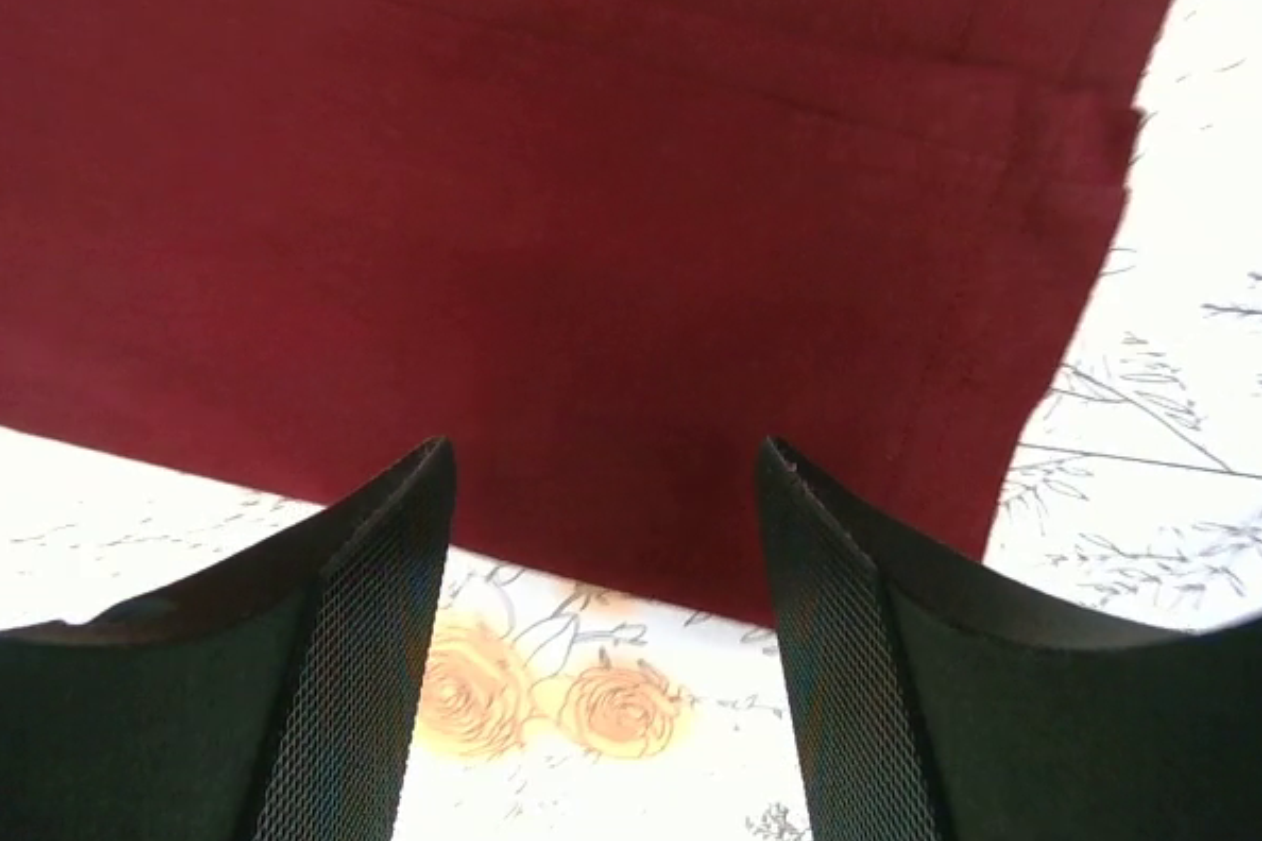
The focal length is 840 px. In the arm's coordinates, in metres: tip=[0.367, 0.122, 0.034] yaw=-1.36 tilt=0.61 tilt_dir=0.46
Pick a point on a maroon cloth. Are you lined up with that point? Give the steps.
Maroon cloth: pixel (602, 158)
Spot straight below the gripper: (621, 414)
Gap right in the image ≈ -0.004 m
Gap up in the image ≈ 0.050 m
Image right, in the arm's axes = (cos(yaw), sin(yaw)) = (cos(-1.36), sin(-1.36)) = (0.209, -0.978)
Image up, in the arm's axes = (-sin(yaw), cos(yaw)) = (0.978, 0.209)
Move = gap right × image right + gap up × image up = -0.004 × (0.209, -0.978) + 0.050 × (0.978, 0.209) = (0.048, 0.014) m
Goal = tip + move = (0.367, 0.122) + (0.048, 0.014) = (0.415, 0.136) m
Distance to move = √(0.048² + 0.014²) = 0.050 m
Lined up (within 0.02 m)? 0.050 ≥ 0.02, so no
